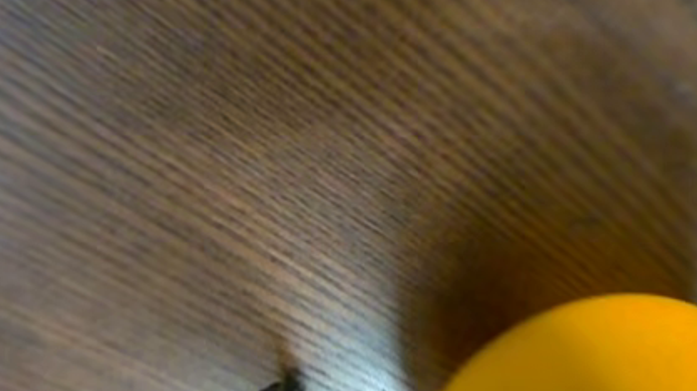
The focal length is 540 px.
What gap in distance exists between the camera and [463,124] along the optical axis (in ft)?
0.265

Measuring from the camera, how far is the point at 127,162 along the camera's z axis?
82mm

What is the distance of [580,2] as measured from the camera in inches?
2.94

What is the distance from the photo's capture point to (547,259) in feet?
0.296

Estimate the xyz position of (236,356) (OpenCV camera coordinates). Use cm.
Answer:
(-1.9, 2.8, 9.5)

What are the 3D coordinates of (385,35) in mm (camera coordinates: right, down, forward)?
(5, -22, 76)

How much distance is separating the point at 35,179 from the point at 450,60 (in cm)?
6.1

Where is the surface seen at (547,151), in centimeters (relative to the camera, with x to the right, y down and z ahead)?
(3.1, -0.7, 8.3)

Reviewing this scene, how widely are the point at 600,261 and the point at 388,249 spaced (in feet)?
0.125

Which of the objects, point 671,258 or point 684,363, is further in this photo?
point 671,258

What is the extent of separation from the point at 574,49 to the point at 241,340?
7.1 cm

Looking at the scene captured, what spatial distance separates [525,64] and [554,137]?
1.3cm

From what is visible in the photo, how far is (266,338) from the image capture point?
0.094m

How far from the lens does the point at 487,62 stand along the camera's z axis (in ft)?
0.254

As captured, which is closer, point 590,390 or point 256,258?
point 590,390

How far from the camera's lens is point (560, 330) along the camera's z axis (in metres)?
0.074

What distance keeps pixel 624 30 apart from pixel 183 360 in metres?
0.088

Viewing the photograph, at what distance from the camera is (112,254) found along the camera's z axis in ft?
0.286

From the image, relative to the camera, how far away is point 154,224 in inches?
3.36

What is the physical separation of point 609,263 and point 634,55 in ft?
0.118
